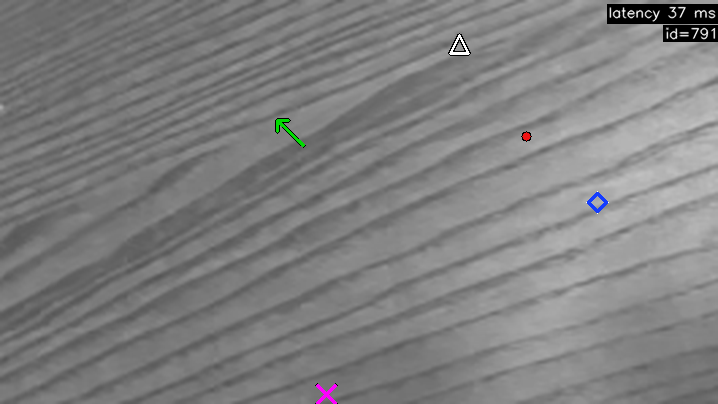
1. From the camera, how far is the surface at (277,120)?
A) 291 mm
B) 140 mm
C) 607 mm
A
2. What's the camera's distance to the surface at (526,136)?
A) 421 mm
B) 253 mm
B
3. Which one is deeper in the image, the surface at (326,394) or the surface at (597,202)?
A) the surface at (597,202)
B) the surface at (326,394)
B
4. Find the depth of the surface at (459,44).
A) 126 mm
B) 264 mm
B
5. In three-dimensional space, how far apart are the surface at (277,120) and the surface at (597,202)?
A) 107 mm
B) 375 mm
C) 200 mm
A
